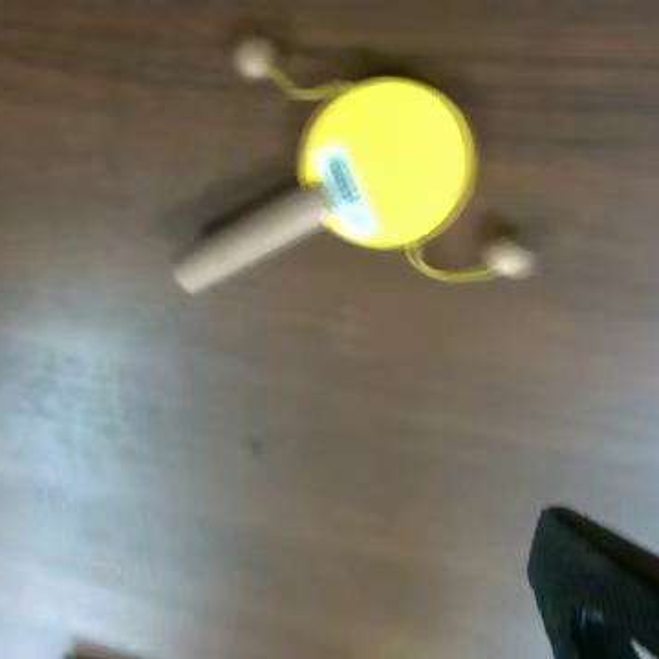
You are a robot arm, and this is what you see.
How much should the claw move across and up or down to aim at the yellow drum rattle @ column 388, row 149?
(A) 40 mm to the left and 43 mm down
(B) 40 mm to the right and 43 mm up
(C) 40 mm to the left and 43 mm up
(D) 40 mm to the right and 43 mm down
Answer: (B)
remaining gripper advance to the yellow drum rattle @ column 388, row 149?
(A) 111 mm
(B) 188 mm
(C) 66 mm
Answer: (A)
